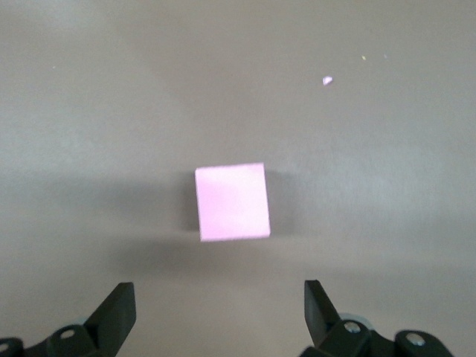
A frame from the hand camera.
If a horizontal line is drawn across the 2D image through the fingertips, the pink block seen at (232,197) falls above it.
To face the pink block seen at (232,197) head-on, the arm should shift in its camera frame up.
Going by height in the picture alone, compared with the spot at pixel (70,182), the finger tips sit lower.
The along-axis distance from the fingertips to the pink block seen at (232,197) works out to 3.7 inches.
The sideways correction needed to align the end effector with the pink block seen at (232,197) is 0.2 inches to the right.
